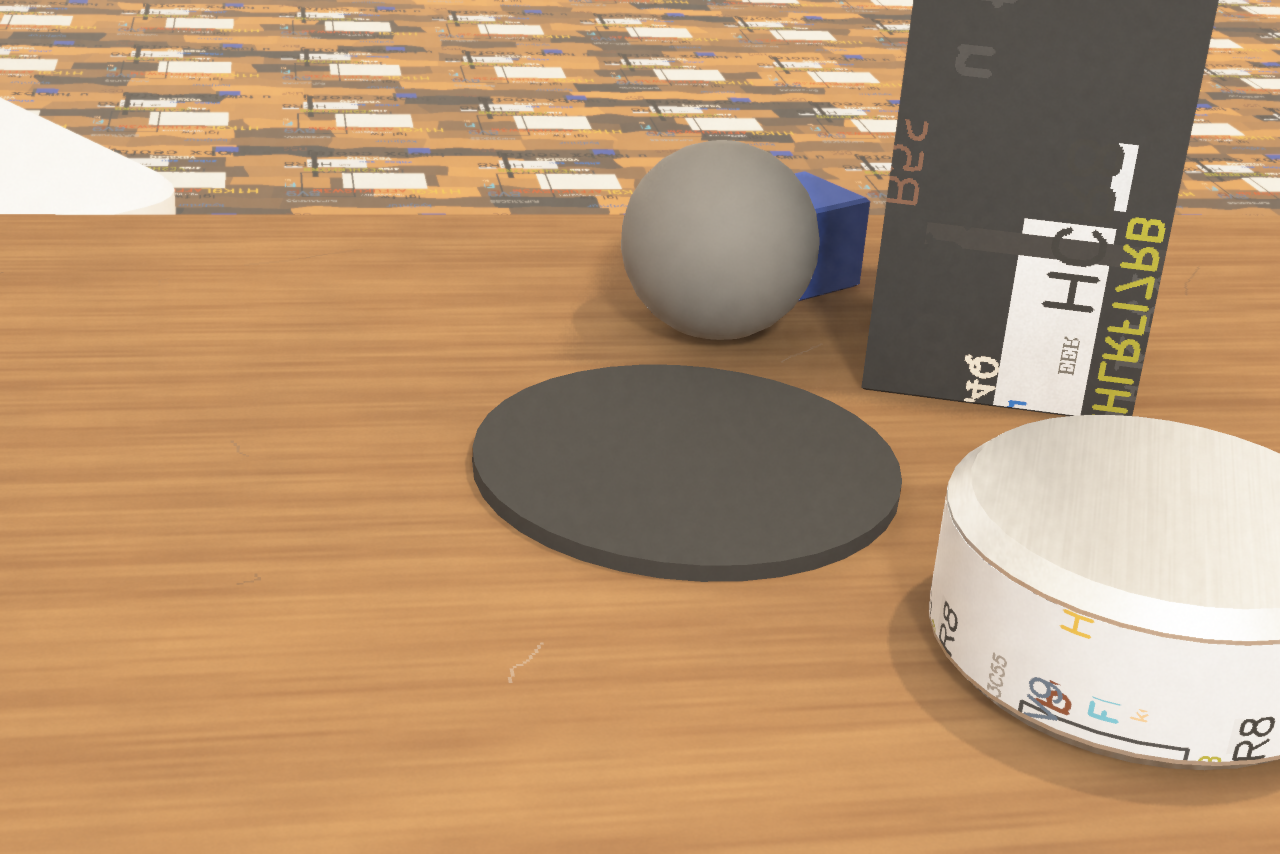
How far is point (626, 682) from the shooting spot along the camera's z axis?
354mm

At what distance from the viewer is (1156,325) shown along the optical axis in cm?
53.3

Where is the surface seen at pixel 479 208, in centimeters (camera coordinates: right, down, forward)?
(-22.7, -31.0, 262.1)

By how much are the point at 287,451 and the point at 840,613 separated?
0.136 m

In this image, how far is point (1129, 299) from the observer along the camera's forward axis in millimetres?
457

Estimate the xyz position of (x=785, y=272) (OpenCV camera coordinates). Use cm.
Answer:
(3.8, -4.0, 47.7)

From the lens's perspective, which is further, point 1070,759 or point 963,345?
point 963,345

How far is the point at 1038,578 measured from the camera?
0.336 metres

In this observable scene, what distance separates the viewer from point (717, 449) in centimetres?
43.5

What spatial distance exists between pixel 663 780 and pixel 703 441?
0.414ft

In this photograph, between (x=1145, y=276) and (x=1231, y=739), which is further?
(x=1145, y=276)

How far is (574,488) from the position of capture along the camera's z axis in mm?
414

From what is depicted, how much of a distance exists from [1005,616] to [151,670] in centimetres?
16.0

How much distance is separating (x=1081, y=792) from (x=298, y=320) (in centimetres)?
25.4

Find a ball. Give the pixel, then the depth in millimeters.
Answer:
(720, 240), 469 millimeters

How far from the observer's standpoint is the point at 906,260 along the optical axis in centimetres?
46.2

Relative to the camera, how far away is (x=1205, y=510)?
0.358 meters

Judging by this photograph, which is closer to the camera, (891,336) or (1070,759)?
(1070,759)
